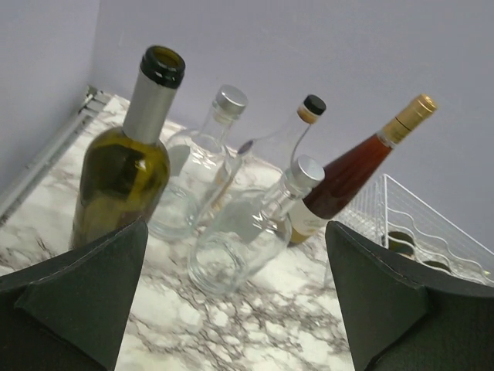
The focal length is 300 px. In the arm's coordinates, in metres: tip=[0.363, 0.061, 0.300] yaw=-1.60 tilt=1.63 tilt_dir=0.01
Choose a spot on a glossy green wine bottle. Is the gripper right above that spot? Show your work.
Glossy green wine bottle: at (126, 168)
Going straight down, the gripper lands at: (119, 365)
Gap right in the picture ≈ -0.061 m (as if seen from straight overhead; perspective puts the point's pixel right of the landing spot)
Gap up in the picture ≈ 0.092 m
Picture right, in the arm's axes = (cos(yaw), sin(yaw)) = (cos(-1.60), sin(-1.60)) = (-0.029, -1.000)
Picture up, in the arm's axes = (-sin(yaw), cos(yaw)) = (1.000, -0.029)
Move = gap right · picture right + gap up · picture up = -0.061 · (-0.029, -1.000) + 0.092 · (1.000, -0.029) = (0.094, 0.058) m
Target = tip + move = (0.363, 0.061) + (0.094, 0.058) = (0.457, 0.119) m
Length of the move = √(0.094² + 0.058²) = 0.110 m
Lined up (within 0.02 m)? 0.110 ≥ 0.02, so no
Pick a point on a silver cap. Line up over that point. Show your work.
Silver cap: at (307, 173)
Going straight down, the gripper lands at: (119, 365)
Gap right in the picture ≈ 0.094 m
Gap up in the picture ≈ 0.126 m
Picture right, in the arm's axes = (cos(yaw), sin(yaw)) = (cos(-1.60), sin(-1.60)) = (-0.029, -1.000)
Picture up, in the arm's axes = (-sin(yaw), cos(yaw)) = (1.000, -0.029)
Move = gap right · picture right + gap up · picture up = 0.094 · (-0.029, -1.000) + 0.126 · (1.000, -0.029) = (0.123, -0.098) m
Target = tip + move = (0.363, 0.061) + (0.123, -0.098) = (0.486, -0.037) m
Length of the move = √(0.123² + (-0.098)²) = 0.157 m
Already lined up (within 0.02 m)? 0.157 ≥ 0.02, so no
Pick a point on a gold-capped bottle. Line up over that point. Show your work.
Gold-capped bottle: at (347, 174)
Going straight down, the gripper lands at: (119, 365)
Gap right in the picture ≈ 0.217 m
Gap up in the picture ≈ 0.232 m
Picture right, in the arm's axes = (cos(yaw), sin(yaw)) = (cos(-1.60), sin(-1.60)) = (-0.029, -1.000)
Picture up, in the arm's axes = (-sin(yaw), cos(yaw)) = (1.000, -0.029)
Move = gap right · picture right + gap up · picture up = 0.217 · (-0.029, -1.000) + 0.232 · (1.000, -0.029) = (0.226, -0.224) m
Target = tip + move = (0.363, 0.061) + (0.226, -0.224) = (0.589, -0.163) m
Length of the move = √(0.226² + (-0.224)²) = 0.318 m
Already lined up (within 0.02 m)? 0.318 ≥ 0.02, so no
